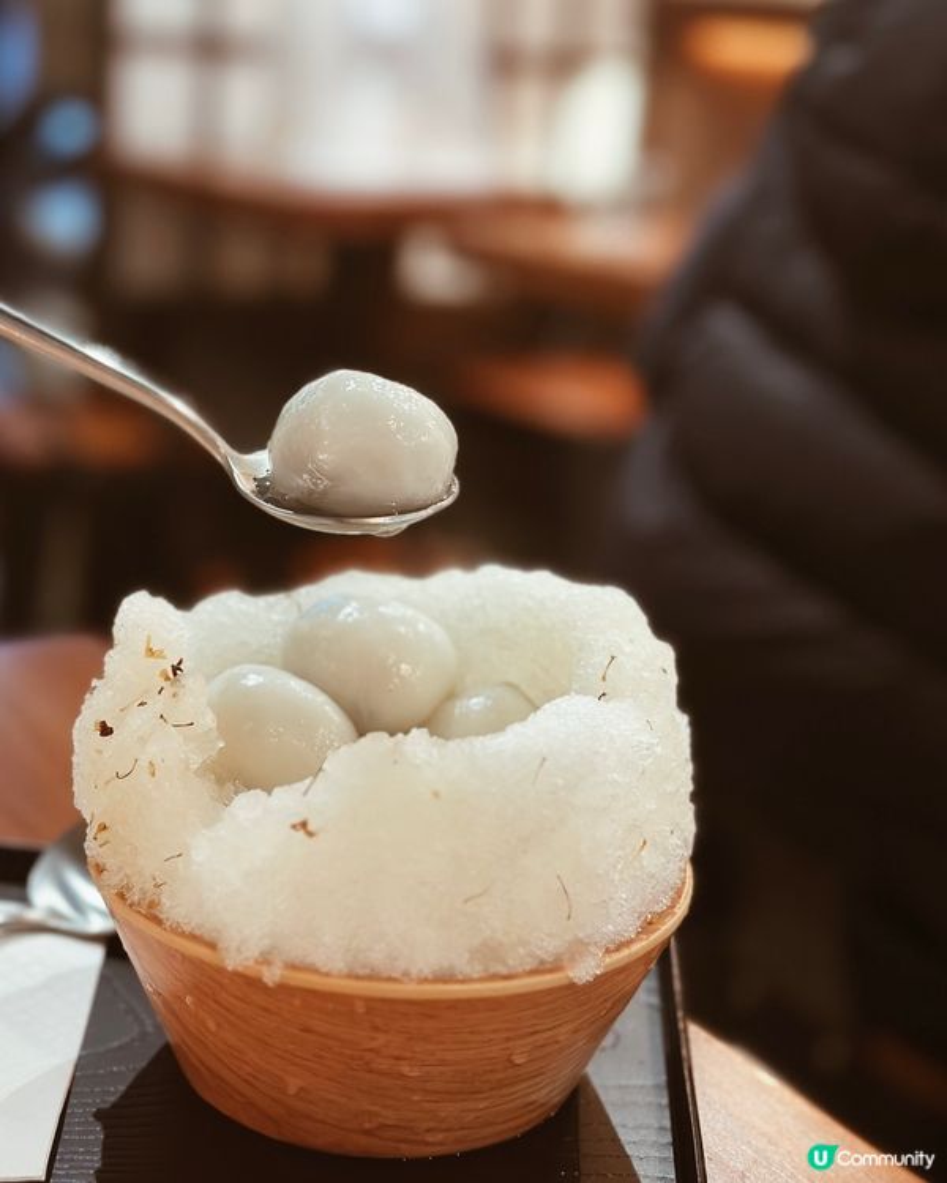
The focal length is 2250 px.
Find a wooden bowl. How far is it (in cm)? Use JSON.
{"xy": [381, 1043], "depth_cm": 40.9}
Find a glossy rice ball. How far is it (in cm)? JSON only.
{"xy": [362, 447], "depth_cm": 46.4}
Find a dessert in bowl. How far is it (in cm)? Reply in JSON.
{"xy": [389, 843], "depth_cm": 40.7}
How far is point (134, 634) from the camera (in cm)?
43.8
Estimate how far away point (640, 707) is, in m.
0.443
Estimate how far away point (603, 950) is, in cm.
41.6
